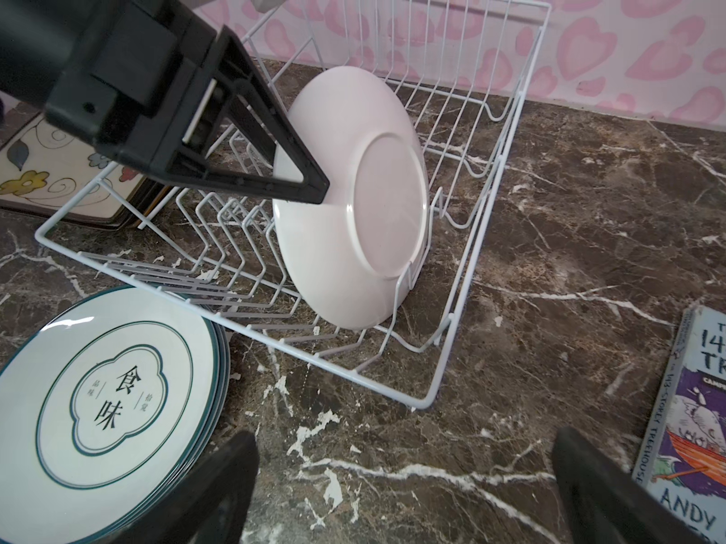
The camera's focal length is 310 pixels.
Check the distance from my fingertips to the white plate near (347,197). About 15.5 cm from the white plate near (347,197).
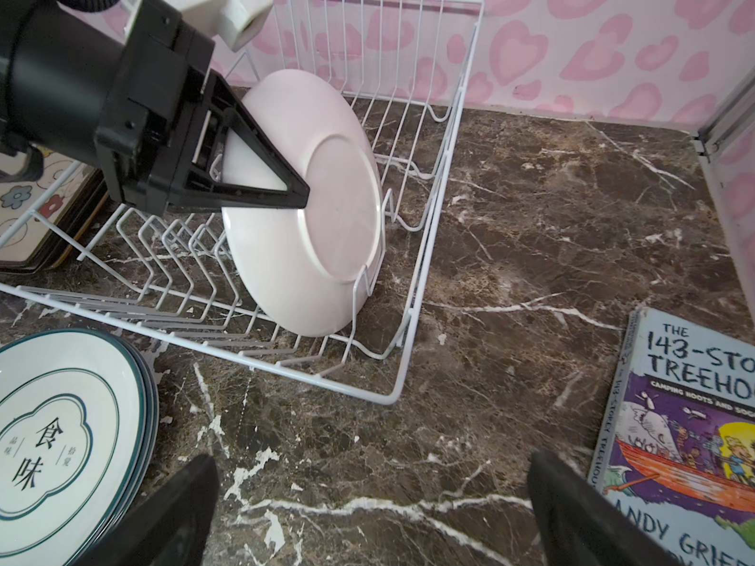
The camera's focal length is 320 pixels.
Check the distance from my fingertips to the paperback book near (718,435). About 31.7 cm from the paperback book near (718,435).
